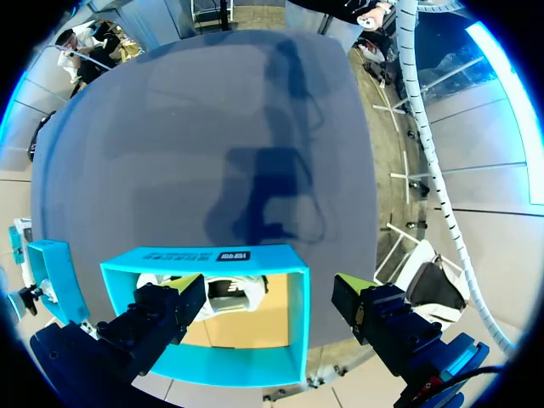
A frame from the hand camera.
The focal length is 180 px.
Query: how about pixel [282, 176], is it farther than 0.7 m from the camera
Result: no
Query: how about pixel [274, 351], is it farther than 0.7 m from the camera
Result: no
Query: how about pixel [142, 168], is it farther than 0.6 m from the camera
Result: no
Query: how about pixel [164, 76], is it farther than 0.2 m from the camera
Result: yes
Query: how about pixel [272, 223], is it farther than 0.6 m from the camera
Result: no
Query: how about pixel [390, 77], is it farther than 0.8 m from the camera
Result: yes
